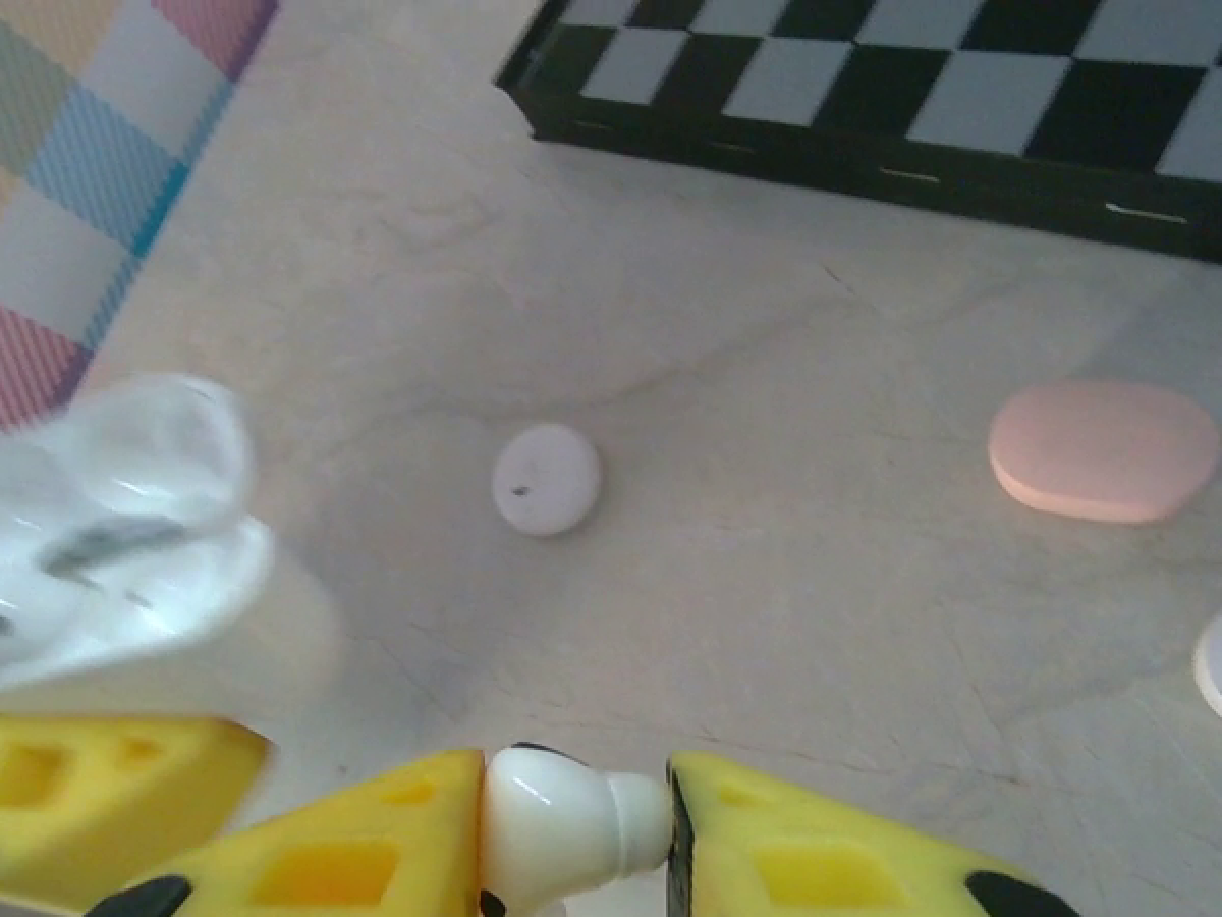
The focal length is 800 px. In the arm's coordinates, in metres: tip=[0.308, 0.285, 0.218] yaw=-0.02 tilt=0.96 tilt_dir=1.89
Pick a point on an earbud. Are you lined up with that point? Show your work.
Earbud: pixel (559, 814)
Spot straight below the gripper: (577, 794)
Error right in the image ≈ 0.004 m
Error up in the image ≈ -0.003 m
Image right, in the arm's axes = (cos(yaw), sin(yaw)) = (cos(-0.02), sin(-0.02)) = (1.000, -0.020)
Image up, in the arm's axes = (-sin(yaw), cos(yaw)) = (0.020, 1.000)
Move = error right · image right + error up · image up = 0.004 · (1.000, -0.020) + (-0.003) · (0.020, 1.000) = (0.004, -0.003) m
New position = tip + move = (0.308, 0.285) + (0.004, -0.003) = (0.312, 0.282) m
Distance to move = √(0.004² + (-0.003)²) = 0.005 m
Lined up (within 0.02 m)? 0.005 < 0.02, so yes
